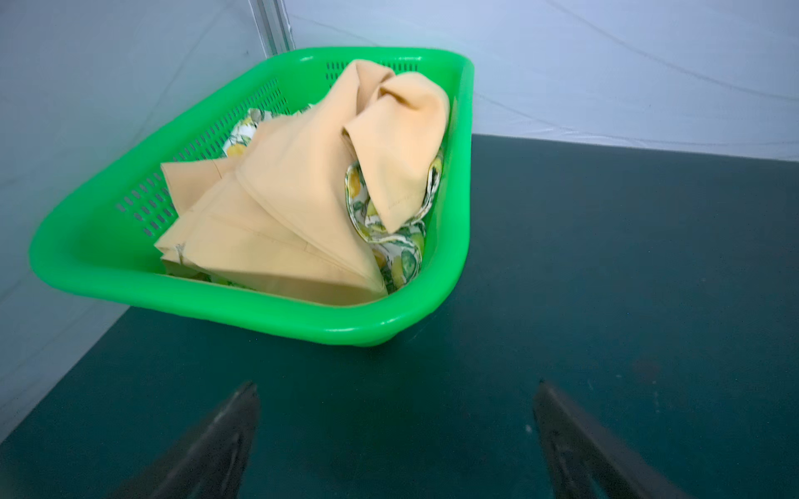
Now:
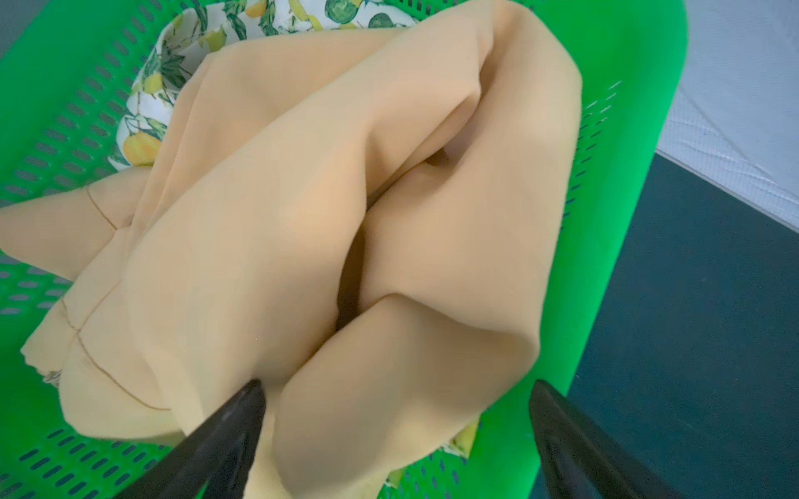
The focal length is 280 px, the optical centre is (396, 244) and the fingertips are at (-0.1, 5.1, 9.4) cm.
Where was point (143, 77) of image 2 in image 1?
[241, 121]
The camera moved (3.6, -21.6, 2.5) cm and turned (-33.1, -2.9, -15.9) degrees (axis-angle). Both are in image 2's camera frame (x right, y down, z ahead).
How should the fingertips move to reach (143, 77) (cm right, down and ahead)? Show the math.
In image 1: (241, 121)
Lens distortion: small
Corrected for the turn = (241, 121) rotated by (33.1, 2.9, 15.9) degrees = (251, -255)
Parallax in y = -255 − 77 = -332 px
Pixels from centre = -255 − 244 = -499 px
Depth = (focal length × move down − pixels from centre × move ahead) ÷ parallax = (280 × (-21.6) − (-499) × 2.5) ÷ (-332) = (-6048 − (-1247.5)) ÷ (-332) = -4800.5 ÷ (-332) = 14.5 cm
Right of the camera ≈ -13.1 cm
Down from the camera ≈ -8.1 cm
Offset = (right, down, depth) − fingertips = (-13.1, -8.1, 14.5) − (-0.1, 5.1, 9.4) = (-13.0, -13.2, 5.1) cm
Between the fingers? no
